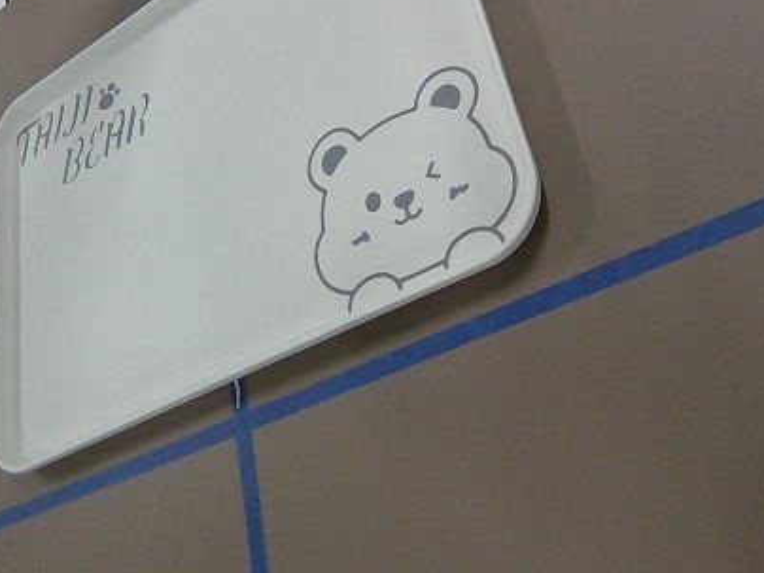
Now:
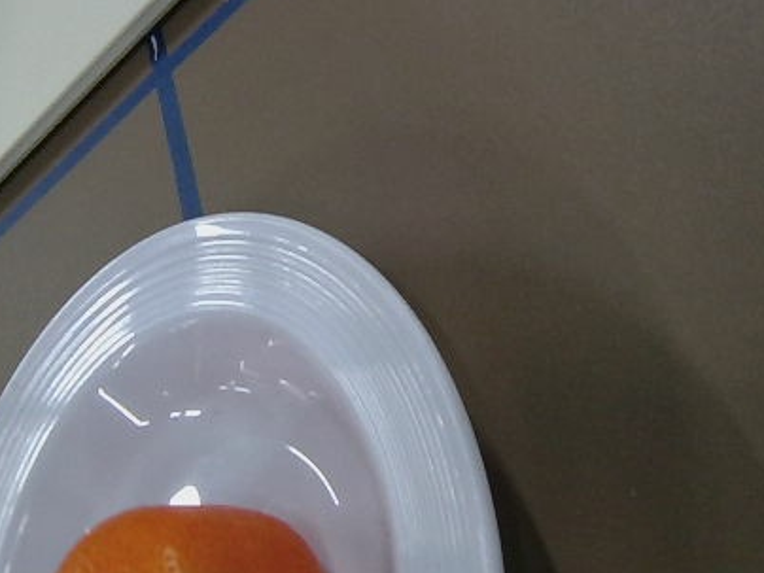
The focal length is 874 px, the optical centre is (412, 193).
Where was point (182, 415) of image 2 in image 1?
out of view
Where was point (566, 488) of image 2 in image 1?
out of view
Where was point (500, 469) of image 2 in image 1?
out of view
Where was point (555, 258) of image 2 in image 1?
out of view
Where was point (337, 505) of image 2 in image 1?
out of view
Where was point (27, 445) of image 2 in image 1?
out of view
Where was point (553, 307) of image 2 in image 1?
out of view
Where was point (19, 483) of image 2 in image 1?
out of view
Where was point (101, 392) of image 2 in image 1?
out of view
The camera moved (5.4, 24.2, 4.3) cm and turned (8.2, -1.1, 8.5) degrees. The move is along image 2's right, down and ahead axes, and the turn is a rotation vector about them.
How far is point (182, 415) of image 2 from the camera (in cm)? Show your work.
Same point in image 1: out of view, so can't triangulate
Depth ~ 27.9 cm
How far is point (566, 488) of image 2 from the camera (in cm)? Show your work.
Same point in image 1: out of view, so can't triangulate
Depth ~ 21.0 cm
